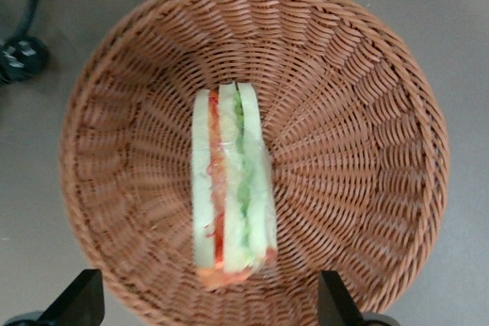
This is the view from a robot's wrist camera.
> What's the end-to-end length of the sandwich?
5.8 inches
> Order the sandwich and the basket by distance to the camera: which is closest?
The sandwich
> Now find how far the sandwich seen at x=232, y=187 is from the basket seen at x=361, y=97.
5.1 inches
